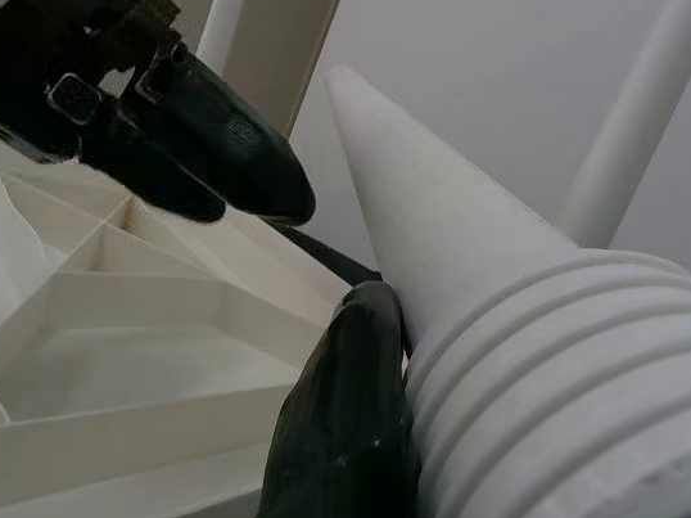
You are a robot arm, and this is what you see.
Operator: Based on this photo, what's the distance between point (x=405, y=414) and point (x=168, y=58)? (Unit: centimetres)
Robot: 13.3 cm
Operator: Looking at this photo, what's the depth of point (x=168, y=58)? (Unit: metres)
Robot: 0.154 m
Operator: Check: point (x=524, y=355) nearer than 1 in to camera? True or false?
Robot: false
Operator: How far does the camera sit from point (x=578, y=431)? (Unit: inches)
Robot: 2.4 in
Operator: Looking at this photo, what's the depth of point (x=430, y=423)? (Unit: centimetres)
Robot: 6.8 cm
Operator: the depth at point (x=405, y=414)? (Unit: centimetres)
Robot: 6.7 cm
